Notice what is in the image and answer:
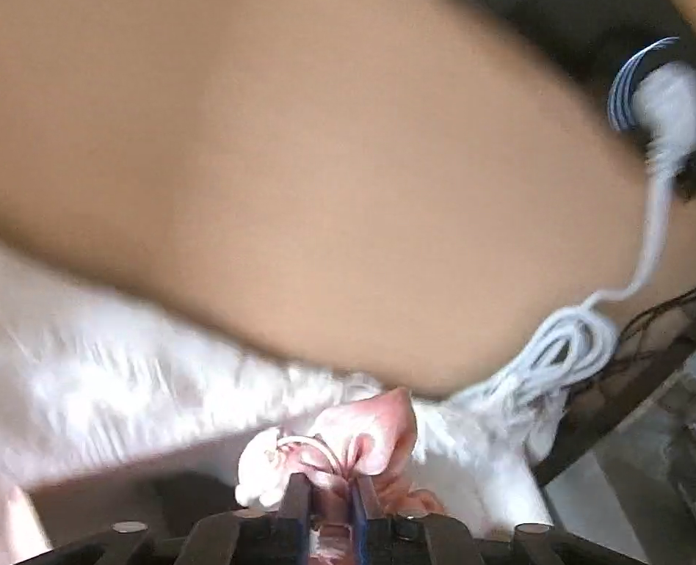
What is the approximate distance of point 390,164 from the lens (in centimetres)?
26.1

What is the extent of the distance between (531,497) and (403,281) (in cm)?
19.3

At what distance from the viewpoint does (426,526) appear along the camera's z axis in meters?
0.094

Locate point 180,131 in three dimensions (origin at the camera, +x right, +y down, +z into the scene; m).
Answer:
(-0.071, -0.067, 0.223)

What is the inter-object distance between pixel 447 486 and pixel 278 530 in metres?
0.252

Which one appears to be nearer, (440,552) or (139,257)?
(440,552)

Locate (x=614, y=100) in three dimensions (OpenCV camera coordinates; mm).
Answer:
(137, -99, 250)

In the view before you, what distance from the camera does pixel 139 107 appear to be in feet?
0.691

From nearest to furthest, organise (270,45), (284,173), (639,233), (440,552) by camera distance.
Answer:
1. (440,552)
2. (270,45)
3. (284,173)
4. (639,233)

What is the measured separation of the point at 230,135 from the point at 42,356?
12.8 centimetres

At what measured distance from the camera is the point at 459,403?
37.3 cm

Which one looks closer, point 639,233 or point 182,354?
point 182,354

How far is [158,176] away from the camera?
0.760 ft

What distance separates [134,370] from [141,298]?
42 mm

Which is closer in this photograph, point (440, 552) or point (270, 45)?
point (440, 552)

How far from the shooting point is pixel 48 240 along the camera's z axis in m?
0.230

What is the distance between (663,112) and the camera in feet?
0.747

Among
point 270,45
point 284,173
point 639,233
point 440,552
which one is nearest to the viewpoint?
point 440,552

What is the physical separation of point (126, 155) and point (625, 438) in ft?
1.221

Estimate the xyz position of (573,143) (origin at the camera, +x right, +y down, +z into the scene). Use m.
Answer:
(0.124, -0.080, 0.279)

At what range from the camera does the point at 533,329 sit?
0.364 metres

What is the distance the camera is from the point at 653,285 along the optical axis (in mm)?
371

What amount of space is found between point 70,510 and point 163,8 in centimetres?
19.9
